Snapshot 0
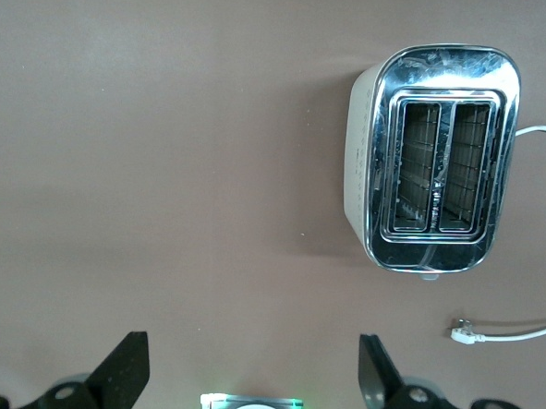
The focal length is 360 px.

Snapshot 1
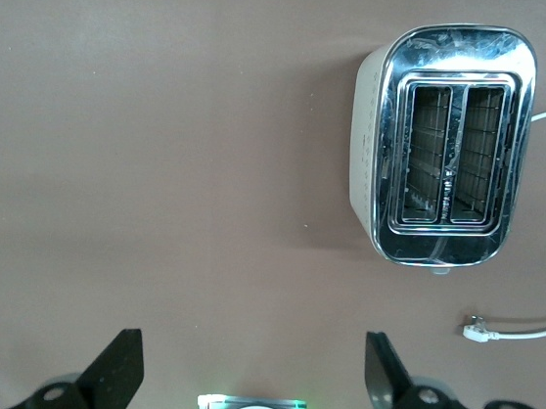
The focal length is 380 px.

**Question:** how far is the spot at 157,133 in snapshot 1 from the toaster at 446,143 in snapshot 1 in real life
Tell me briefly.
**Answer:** Looks like 39.2 centimeters.

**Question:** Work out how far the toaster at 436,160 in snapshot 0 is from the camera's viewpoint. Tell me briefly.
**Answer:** Its depth is about 37.7 centimeters.

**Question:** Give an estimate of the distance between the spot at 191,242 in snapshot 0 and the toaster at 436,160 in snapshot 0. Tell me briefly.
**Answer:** roughly 39.5 centimeters

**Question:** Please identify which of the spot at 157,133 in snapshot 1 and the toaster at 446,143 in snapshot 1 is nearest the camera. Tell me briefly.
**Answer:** Pretty sure it's the toaster at 446,143 in snapshot 1.

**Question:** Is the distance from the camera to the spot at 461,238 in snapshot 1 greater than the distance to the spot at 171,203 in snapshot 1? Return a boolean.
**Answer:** false

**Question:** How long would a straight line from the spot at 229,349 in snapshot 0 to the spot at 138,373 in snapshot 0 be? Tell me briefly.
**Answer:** About 54.0 centimeters apart.

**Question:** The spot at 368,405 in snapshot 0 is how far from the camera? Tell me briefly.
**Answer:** I'd say 12.8 centimeters.

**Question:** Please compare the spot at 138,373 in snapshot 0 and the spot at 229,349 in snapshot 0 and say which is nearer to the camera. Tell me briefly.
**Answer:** the spot at 138,373 in snapshot 0

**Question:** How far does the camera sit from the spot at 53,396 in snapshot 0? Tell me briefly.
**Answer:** 10.2 centimeters.

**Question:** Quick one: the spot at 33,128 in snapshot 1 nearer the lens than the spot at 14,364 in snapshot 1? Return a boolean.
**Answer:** true

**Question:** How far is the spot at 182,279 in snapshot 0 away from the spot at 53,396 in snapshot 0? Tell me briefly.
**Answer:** Best guess: 52.4 centimeters.

